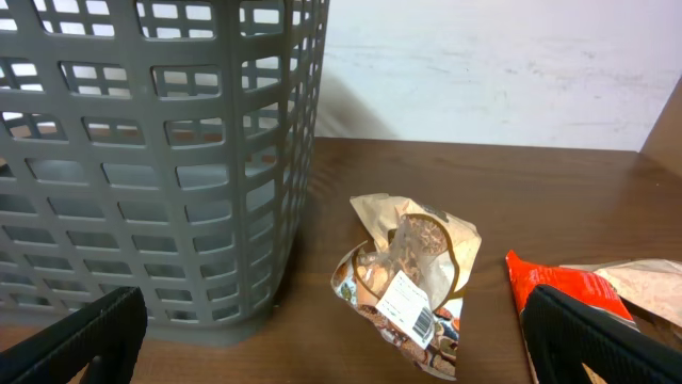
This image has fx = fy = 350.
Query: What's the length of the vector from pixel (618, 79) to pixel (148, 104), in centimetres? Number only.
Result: 69.8
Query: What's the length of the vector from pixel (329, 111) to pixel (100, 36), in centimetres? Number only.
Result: 48.8
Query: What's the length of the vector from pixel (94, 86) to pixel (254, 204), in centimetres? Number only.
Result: 32.8
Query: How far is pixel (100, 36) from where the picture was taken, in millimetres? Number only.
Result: 128
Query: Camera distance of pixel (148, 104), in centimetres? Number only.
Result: 14.2
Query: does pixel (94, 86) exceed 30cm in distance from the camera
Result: yes
